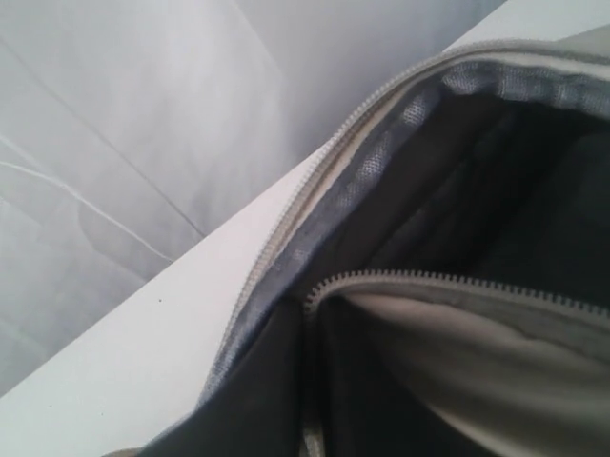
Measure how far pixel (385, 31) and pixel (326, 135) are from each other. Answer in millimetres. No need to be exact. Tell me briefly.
114 mm or so.
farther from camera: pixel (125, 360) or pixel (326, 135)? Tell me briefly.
Probably pixel (326, 135).
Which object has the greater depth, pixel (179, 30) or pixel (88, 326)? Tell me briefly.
Farther: pixel (88, 326)
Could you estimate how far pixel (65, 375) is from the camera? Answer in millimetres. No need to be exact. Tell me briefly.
Close to 404 mm.
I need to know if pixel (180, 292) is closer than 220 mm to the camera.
no
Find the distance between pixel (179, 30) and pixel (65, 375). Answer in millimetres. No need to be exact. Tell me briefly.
Best guess: 302 mm.
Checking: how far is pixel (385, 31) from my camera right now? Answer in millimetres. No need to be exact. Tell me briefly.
It's roughly 448 mm from the lens.
